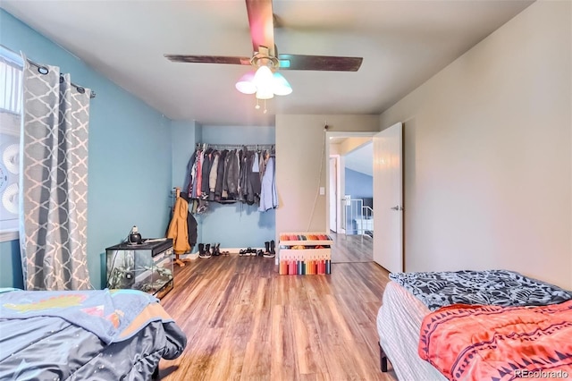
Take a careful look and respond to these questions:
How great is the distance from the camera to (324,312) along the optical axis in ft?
7.06

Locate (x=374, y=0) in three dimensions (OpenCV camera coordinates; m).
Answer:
(0.51, -1.11, 1.39)

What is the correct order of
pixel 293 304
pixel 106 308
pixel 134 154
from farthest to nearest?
pixel 134 154 > pixel 293 304 > pixel 106 308

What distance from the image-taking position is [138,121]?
2.99 meters

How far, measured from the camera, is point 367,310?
218cm

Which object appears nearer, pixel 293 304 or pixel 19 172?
pixel 19 172

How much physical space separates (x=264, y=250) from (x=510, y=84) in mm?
3655

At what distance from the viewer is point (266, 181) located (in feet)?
12.3

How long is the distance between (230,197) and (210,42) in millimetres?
2461

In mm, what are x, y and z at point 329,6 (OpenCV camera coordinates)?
(263, -1115, 1450)

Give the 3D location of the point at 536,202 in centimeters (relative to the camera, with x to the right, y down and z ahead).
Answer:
(150, 7, 143)

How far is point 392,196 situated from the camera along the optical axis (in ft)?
9.97

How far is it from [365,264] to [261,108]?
2716 mm

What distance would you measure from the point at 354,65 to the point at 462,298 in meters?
1.50

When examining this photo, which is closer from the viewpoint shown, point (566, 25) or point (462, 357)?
point (462, 357)

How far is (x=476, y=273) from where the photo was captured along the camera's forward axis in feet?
5.17

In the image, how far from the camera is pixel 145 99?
3051 mm

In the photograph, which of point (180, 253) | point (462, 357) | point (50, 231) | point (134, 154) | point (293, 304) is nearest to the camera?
point (462, 357)

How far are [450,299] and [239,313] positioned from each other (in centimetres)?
165

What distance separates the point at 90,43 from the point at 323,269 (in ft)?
10.6

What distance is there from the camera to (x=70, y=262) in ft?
5.88

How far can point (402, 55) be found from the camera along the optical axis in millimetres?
2004
